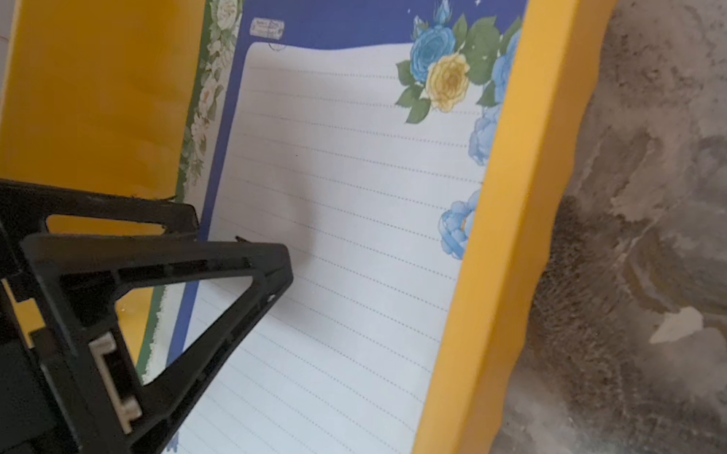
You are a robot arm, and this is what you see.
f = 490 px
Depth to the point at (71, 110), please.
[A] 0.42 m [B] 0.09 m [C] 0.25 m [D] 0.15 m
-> [C]
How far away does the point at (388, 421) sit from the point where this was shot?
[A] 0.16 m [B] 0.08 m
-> [A]
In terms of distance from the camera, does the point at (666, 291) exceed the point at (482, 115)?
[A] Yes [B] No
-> [B]
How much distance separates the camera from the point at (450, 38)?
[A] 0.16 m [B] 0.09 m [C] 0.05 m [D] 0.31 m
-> [A]
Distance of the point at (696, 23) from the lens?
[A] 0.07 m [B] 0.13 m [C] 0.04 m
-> [B]
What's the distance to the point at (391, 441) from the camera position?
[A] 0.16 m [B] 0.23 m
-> [A]
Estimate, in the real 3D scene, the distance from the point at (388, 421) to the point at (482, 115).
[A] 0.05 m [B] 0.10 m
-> [B]
